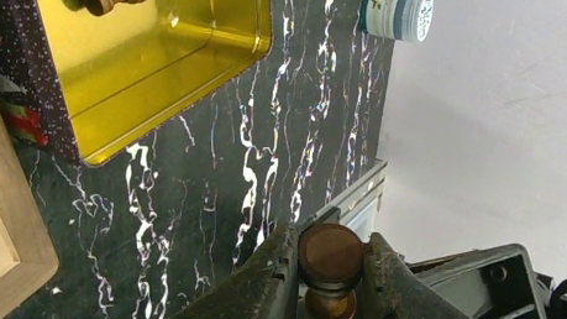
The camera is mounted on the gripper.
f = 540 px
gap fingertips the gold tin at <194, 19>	261 mm
